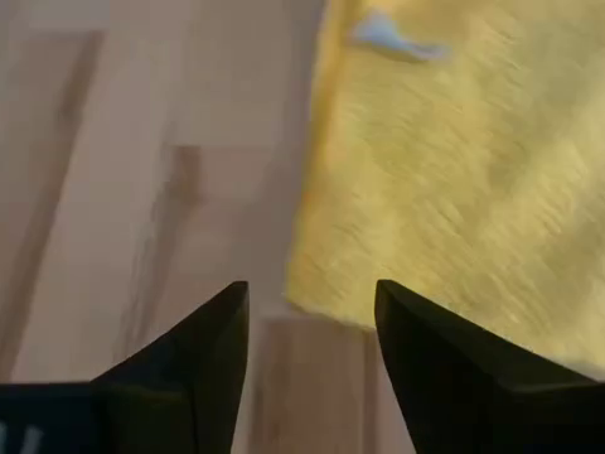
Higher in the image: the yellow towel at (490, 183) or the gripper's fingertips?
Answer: the yellow towel at (490, 183)
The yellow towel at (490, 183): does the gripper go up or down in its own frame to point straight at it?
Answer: up
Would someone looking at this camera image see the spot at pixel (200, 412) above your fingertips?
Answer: no
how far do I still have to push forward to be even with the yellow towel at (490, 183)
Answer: around 1.7 in
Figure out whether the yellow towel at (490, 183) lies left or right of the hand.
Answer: right
